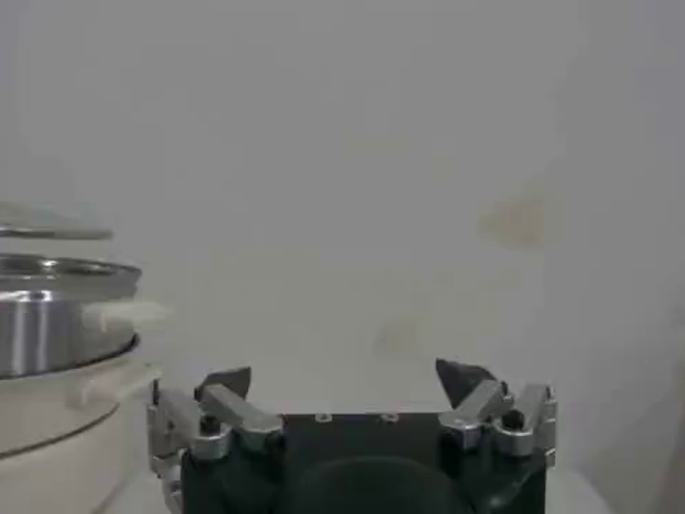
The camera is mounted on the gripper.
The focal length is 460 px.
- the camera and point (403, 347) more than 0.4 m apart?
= yes
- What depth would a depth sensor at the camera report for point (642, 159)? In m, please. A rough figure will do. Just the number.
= 0.60
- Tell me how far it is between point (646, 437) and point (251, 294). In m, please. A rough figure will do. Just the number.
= 0.56
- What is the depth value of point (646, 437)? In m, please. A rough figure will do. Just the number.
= 0.60
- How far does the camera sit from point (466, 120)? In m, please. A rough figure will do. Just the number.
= 0.63
